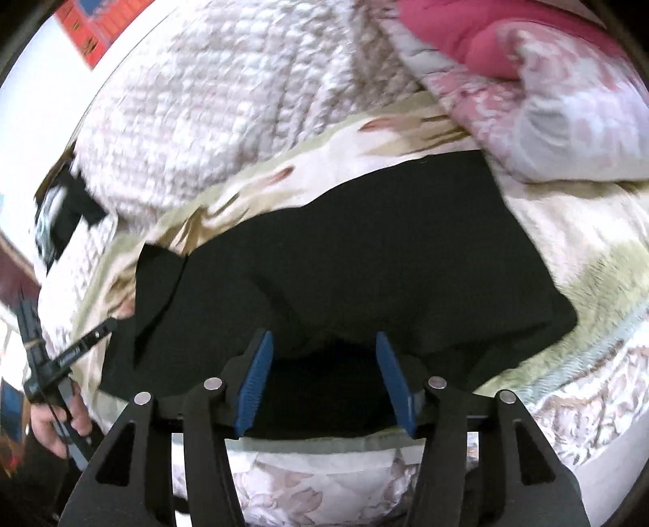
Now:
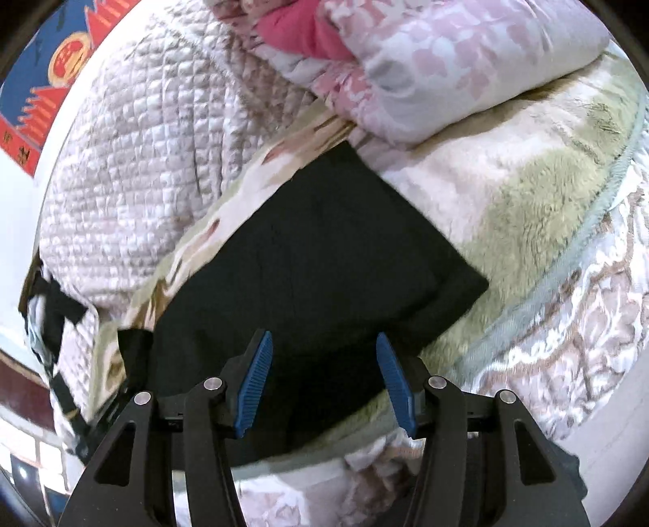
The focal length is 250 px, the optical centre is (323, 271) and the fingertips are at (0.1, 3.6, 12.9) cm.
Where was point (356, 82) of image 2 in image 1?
[491, 99]
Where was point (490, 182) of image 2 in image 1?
[592, 246]
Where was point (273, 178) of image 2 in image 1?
[372, 149]
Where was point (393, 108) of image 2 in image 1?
[531, 144]
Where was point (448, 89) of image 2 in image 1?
[585, 157]
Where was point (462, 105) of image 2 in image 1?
[586, 172]
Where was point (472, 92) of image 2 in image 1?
[598, 167]
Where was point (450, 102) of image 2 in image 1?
[581, 167]
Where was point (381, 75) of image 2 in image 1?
[542, 115]
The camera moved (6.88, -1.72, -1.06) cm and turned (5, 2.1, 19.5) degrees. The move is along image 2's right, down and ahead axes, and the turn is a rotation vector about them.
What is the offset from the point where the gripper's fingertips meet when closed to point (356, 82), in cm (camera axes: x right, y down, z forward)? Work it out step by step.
Match in image 1: (491, 99)
Lens distortion: too large to triangulate
Depth ~ 20.7 cm
Right of the camera ~ 3.5 cm
Down from the camera ~ -20.1 cm
Offset = (right, down, depth) - fingertips = (3.5, -20.1, 20.7) - (0.1, 3.6, 12.9) = (3.4, -23.7, 7.8) cm
Between the fingers? no
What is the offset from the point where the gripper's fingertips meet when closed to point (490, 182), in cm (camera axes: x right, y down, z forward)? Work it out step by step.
Match in image 1: (592, 246)
Lens distortion: too large to triangulate
Depth ~ 11.4 cm
Right of the camera ~ 9.7 cm
Down from the camera ~ -5.2 cm
Offset = (right, down, depth) - fingertips = (9.7, -5.2, 11.4) - (0.1, 3.6, 12.9) = (9.6, -8.8, -1.5) cm
Between the fingers? no
